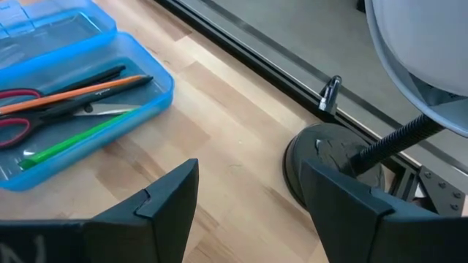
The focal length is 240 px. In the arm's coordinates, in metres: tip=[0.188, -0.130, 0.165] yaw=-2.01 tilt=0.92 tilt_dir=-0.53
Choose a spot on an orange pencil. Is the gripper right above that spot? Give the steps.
Orange pencil: at (22, 106)
Where the gripper would land: (223, 233)
Offset right in the picture: about -0.233 m
Offset up in the picture: about 0.122 m
Picture right, in the arm's axes = (cos(yaw), sin(yaw)) = (cos(-2.01), sin(-2.01)) = (-0.425, -0.905)
Picture up, in the arm's axes = (-sin(yaw), cos(yaw)) = (0.905, -0.425)
Move = offset right * picture right + offset up * picture up = -0.233 * (-0.425, -0.905) + 0.122 * (0.905, -0.425) = (0.209, 0.159) m
Target = tip + move = (0.188, -0.130) + (0.209, 0.159) = (0.397, 0.029) m
Length of the move = sqrt(0.209^2 + 0.159^2) = 0.263 m
Lined up (within 0.02 m)? 0.263 >= 0.02, so no
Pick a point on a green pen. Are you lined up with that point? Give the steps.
Green pen: at (46, 154)
Where the gripper would land: (223, 233)
Offset right in the picture: about -0.191 m
Offset up in the picture: about 0.068 m
Picture right, in the arm's axes = (cos(yaw), sin(yaw)) = (cos(-2.01), sin(-2.01)) = (-0.425, -0.905)
Picture up, in the arm's axes = (-sin(yaw), cos(yaw)) = (0.905, -0.425)
Move = offset right * picture right + offset up * picture up = -0.191 * (-0.425, -0.905) + 0.068 * (0.905, -0.425) = (0.143, 0.144) m
Target = tip + move = (0.188, -0.130) + (0.143, 0.144) = (0.331, 0.014) m
Length of the move = sqrt(0.143^2 + 0.144^2) = 0.203 m
Lined up (within 0.02 m)? 0.203 >= 0.02, so no
